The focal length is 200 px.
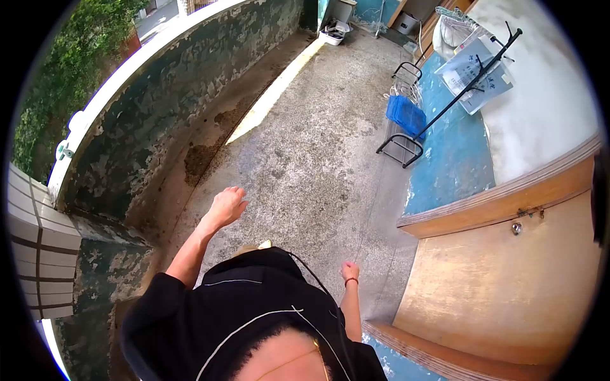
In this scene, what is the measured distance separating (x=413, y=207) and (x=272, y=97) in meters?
1.645

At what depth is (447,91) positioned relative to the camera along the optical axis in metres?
1.500

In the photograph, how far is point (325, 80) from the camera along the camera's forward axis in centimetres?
192.1

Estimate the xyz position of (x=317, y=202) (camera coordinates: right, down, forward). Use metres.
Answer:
(0.070, 0.041, 1.504)

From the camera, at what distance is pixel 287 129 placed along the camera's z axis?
5.355ft

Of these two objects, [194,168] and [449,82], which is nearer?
[449,82]

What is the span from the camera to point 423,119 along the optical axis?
1690 mm

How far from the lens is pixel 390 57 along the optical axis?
8.327 feet

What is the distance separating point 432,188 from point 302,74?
1.792 m

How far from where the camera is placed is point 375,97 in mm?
2043

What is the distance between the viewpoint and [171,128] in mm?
1133

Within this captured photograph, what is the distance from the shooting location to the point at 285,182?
4.817ft

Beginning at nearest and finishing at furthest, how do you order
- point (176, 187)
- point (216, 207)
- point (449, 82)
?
point (216, 207), point (449, 82), point (176, 187)

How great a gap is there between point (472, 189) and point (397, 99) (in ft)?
3.849

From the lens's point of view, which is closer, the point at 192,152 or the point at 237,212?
the point at 237,212

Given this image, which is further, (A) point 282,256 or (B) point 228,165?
(B) point 228,165

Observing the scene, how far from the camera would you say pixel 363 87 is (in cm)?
206.4

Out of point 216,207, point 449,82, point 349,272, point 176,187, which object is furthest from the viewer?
point 176,187

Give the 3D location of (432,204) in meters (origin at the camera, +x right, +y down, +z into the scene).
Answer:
(0.957, 0.051, 1.294)

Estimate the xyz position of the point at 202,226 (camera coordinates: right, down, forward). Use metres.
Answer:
(-0.226, 0.061, 0.372)

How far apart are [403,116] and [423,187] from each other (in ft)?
2.381

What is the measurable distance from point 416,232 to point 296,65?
2.144 meters

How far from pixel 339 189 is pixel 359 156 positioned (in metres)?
0.401
